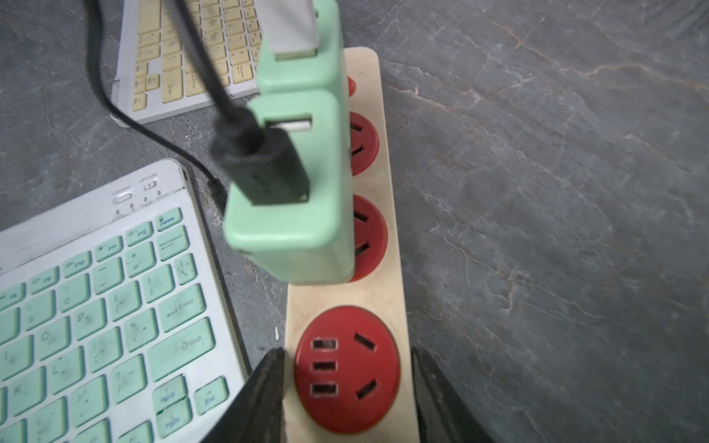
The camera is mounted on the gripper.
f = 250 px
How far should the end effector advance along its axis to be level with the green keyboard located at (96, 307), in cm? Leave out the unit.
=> 2.9
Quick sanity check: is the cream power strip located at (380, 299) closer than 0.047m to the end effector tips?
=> Yes.
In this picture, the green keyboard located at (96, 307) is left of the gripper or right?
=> left
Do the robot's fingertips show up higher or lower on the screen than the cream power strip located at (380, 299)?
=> Lower.
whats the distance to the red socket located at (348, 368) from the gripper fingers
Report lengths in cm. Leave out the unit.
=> 1.1
